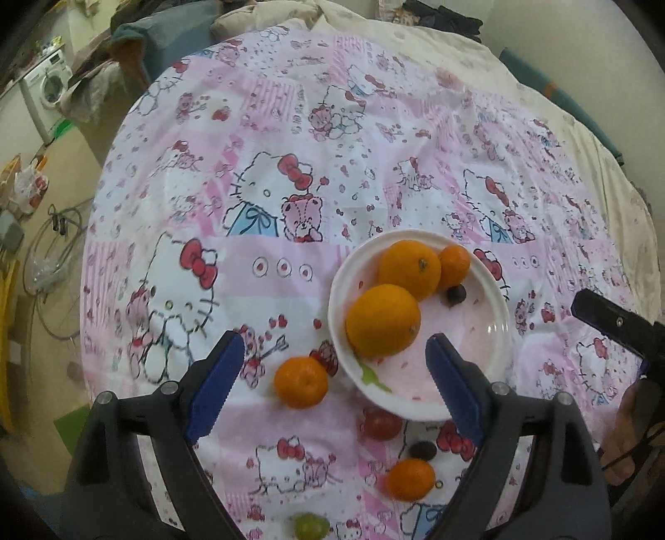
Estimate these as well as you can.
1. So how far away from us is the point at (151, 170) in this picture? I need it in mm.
Approximately 248 millimetres.
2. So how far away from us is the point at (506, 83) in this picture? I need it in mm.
Approximately 677 millimetres.
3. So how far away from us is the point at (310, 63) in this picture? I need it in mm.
Approximately 399 millimetres.
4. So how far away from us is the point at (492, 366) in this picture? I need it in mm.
Approximately 213 millimetres.
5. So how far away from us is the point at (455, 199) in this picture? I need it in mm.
Approximately 329 millimetres.
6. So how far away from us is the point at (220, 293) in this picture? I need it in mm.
Approximately 213 millimetres.
